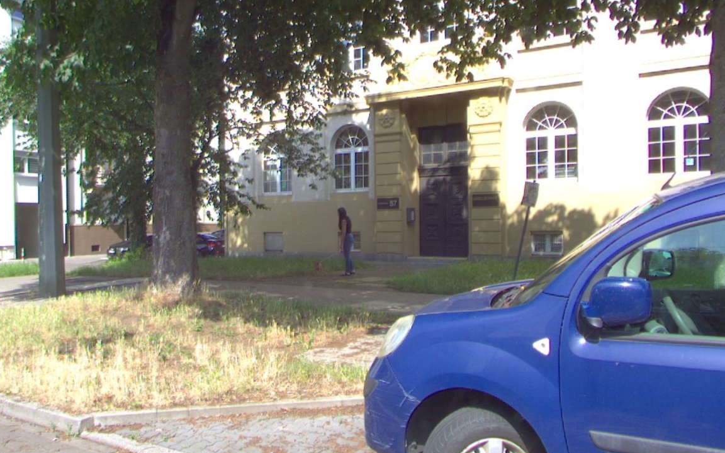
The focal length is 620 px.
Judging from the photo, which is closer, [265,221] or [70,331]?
[70,331]

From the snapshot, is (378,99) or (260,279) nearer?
(260,279)

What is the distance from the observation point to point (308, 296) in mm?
11347

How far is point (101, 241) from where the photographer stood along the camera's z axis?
3672 centimetres

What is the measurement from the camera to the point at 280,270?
15.9m

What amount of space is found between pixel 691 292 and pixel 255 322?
6.22m

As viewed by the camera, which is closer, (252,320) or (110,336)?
(110,336)

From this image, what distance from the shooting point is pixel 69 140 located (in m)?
17.4

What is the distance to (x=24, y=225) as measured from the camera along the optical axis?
116ft

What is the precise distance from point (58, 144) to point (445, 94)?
12.2 metres

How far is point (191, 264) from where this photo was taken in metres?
9.65

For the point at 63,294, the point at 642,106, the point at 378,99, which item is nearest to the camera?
the point at 63,294

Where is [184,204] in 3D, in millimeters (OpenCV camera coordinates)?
(-2869, -349, 9621)

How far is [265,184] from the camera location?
24.7 meters

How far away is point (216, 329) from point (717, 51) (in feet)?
20.3

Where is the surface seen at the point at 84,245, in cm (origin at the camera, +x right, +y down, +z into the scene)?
(-1678, 113, 3554)

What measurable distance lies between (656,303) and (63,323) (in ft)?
23.6

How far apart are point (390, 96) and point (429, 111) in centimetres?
143

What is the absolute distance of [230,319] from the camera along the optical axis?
8436 millimetres

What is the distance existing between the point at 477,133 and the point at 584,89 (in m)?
3.12

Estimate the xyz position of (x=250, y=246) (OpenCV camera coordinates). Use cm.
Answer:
(-446, 77, 2410)

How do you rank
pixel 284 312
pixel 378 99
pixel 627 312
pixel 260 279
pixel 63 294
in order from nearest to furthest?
pixel 627 312, pixel 284 312, pixel 63 294, pixel 260 279, pixel 378 99

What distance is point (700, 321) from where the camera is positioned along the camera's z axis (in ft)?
9.15
